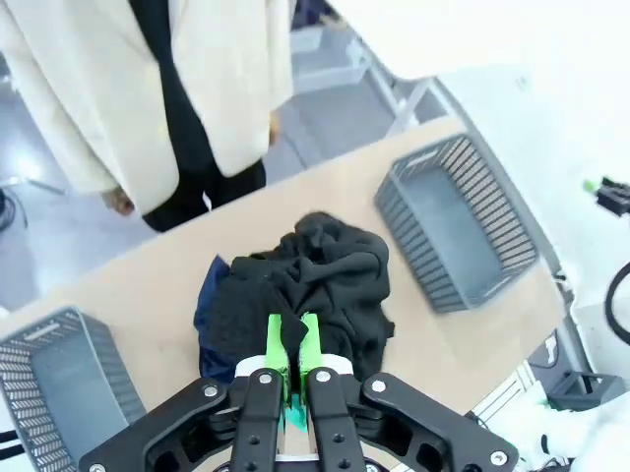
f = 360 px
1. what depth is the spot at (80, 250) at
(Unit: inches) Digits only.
56.2
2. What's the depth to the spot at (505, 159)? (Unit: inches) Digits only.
72.1
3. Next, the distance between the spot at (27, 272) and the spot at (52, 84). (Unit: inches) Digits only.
58.3
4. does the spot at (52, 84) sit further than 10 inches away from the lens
Yes.
